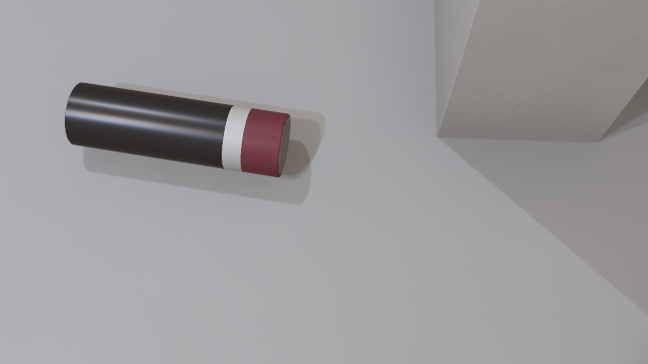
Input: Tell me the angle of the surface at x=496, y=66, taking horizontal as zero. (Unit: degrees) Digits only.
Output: 90
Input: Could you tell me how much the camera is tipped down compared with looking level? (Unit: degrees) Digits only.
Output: 69
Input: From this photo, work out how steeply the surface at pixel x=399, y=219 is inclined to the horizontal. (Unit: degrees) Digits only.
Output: 0
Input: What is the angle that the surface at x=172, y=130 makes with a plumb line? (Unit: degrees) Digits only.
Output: 62
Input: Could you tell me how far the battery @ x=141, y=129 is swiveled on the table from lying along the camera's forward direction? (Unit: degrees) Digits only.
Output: 79
